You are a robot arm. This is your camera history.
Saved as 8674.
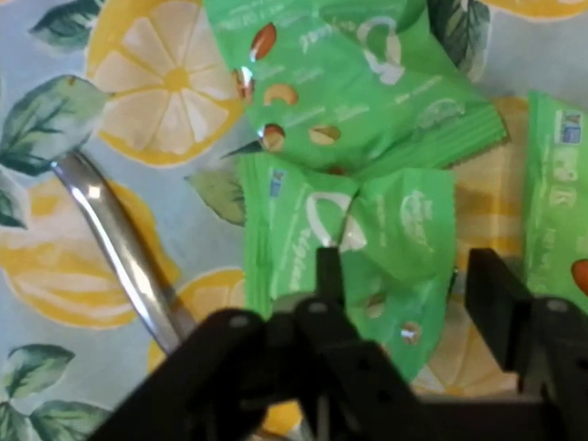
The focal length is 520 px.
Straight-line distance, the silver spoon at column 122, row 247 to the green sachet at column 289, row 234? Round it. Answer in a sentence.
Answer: I'd say 9 centimeters.
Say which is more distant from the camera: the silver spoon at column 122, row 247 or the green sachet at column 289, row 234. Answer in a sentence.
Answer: The more distant is the silver spoon.
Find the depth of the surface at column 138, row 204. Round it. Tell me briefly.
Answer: Around 23 centimeters.
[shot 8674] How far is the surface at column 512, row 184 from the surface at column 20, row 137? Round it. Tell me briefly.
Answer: About 21 centimeters.
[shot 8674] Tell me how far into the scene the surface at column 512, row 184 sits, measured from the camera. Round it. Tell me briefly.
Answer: Looks like 20 centimeters.
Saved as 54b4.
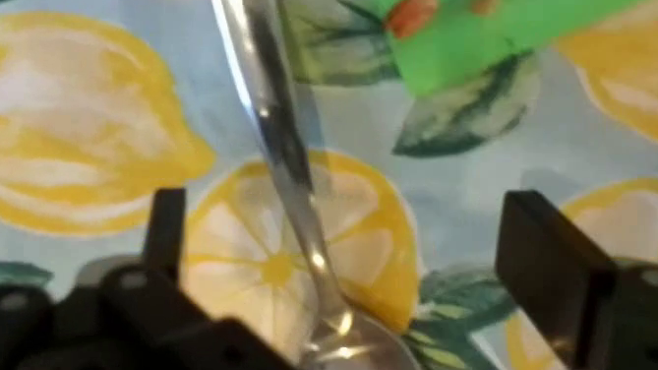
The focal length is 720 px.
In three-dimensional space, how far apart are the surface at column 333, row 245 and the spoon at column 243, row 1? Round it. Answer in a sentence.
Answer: I get 7 centimeters.
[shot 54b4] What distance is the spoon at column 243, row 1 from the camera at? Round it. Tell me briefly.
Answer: Maybe 18 centimeters.
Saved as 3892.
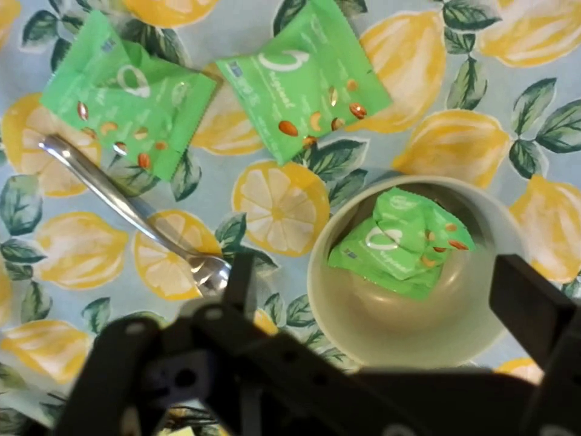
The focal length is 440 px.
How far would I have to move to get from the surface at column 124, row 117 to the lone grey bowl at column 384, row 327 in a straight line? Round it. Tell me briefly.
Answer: Straight line: 25 centimeters.
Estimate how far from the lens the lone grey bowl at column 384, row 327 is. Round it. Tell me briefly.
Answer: About 34 centimeters from the camera.
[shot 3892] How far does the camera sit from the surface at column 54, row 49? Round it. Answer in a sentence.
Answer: The camera is 31 centimeters from the surface at column 54, row 49.
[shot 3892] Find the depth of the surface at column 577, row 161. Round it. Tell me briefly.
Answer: Looks like 32 centimeters.
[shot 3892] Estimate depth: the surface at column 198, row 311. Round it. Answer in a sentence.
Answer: It's roughly 12 centimeters from the lens.
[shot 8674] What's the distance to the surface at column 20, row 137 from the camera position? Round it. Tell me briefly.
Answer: About 23 centimeters.
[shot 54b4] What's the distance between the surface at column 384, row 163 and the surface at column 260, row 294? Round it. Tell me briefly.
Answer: 5 centimeters
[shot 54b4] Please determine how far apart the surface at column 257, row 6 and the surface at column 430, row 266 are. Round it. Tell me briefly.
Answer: ~9 centimeters
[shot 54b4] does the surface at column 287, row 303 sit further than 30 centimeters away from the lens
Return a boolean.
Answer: False
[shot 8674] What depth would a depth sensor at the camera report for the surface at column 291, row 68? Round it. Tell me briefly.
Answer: Depth: 19 centimeters.
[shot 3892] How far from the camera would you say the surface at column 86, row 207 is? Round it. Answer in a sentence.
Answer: It's roughly 35 centimeters from the lens.
